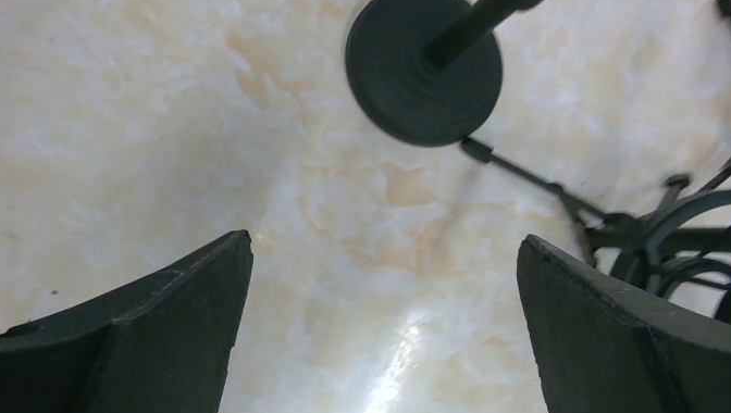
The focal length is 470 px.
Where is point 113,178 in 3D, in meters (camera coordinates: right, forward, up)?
(-0.139, 0.262, 0.015)

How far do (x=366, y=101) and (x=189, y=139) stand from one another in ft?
0.355

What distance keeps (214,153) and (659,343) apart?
9.84 inches

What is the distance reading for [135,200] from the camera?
264mm

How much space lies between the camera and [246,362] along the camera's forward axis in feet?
0.903

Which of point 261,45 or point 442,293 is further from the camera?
point 442,293

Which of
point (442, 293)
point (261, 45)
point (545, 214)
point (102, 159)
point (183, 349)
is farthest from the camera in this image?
point (545, 214)

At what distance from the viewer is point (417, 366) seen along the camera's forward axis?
0.303 metres

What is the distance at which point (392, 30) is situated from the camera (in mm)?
294

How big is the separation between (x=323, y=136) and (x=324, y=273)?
0.279 feet

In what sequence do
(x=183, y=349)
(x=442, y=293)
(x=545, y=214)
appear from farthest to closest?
(x=545, y=214) > (x=442, y=293) > (x=183, y=349)

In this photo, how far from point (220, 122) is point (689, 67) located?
0.383 m

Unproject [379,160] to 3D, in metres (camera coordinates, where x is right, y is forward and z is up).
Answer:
(0.009, 0.304, 0.030)

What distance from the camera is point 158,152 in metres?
0.269

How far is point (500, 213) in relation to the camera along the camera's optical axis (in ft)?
1.070

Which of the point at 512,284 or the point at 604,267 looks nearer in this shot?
the point at 512,284

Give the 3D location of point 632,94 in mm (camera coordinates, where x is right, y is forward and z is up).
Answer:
(215, 365, 90)

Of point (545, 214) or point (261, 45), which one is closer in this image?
point (261, 45)

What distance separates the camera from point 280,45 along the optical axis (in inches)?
11.45

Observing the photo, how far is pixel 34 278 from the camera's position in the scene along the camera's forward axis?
24.9cm

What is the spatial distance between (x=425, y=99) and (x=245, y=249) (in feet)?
0.614

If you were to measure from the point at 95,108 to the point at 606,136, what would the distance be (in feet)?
1.147

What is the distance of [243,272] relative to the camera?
144 mm
